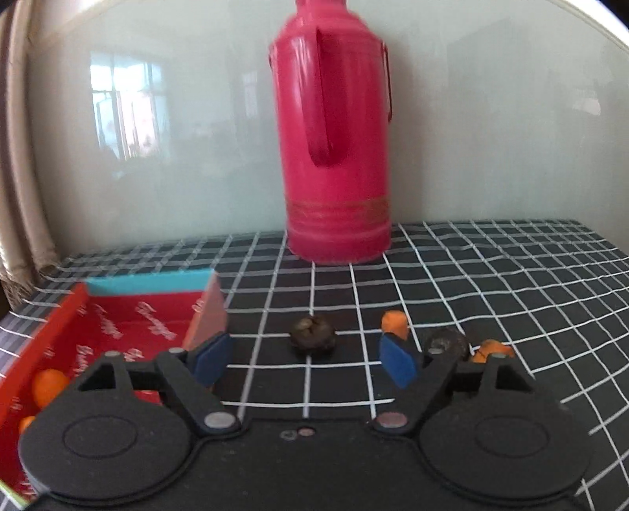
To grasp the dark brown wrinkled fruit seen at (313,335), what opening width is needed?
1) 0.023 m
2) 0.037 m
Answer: 2)
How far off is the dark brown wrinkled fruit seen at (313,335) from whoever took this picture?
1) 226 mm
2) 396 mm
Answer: 1)
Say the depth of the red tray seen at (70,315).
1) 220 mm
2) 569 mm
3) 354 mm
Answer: 1)
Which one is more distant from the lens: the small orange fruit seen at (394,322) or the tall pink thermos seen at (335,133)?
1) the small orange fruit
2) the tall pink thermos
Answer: 2)
